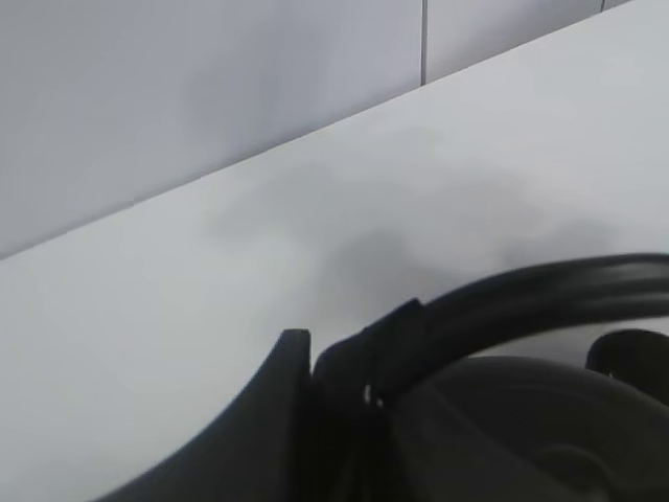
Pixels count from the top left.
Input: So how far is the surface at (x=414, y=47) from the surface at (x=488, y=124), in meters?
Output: 0.117 m
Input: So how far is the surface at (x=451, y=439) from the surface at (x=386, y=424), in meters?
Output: 0.012 m
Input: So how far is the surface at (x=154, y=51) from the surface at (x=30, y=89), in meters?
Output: 0.081 m
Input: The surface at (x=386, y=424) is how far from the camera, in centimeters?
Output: About 8.2 cm.
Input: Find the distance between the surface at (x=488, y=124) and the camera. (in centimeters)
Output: Approximately 43.8 cm.
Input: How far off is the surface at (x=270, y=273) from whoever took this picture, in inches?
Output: Depth: 12.9 in.
